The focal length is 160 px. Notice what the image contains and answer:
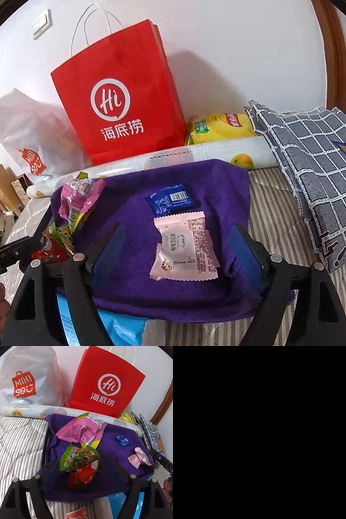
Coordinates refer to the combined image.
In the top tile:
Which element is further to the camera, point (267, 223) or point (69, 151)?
point (69, 151)

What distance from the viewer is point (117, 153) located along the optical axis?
334 mm

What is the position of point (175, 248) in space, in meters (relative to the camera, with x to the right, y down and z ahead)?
(0.001, 0.064, 0.130)

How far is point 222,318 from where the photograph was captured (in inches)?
3.33

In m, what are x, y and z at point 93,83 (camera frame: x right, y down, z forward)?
(-0.145, -0.164, 0.241)

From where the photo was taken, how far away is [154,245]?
0.188 m

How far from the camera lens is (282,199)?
198 mm

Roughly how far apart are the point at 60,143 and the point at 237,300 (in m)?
0.437

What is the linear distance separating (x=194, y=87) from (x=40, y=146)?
15.49 inches

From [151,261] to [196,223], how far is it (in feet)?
0.244

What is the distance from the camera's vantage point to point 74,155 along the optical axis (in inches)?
13.96

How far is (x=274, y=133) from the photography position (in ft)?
0.654

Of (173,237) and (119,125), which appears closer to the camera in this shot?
(173,237)

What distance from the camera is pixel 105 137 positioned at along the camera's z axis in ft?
1.034

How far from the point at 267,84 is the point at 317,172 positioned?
0.274m

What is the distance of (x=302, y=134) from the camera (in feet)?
0.729

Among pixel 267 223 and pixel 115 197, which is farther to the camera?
pixel 115 197
